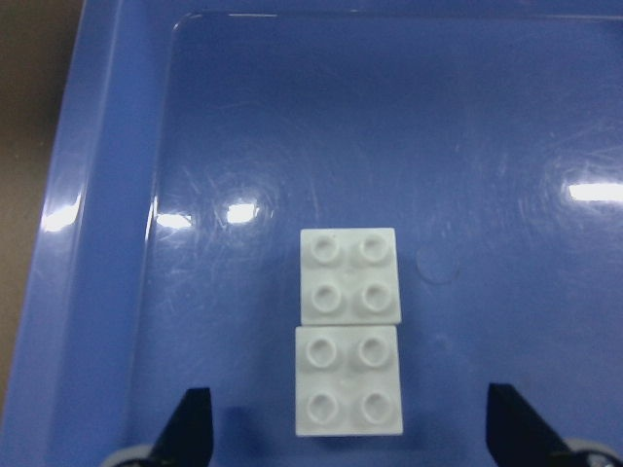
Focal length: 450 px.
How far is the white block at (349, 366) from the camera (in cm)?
12.9
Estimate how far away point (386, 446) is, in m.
0.148
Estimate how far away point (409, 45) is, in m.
0.197
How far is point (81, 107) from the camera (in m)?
0.155
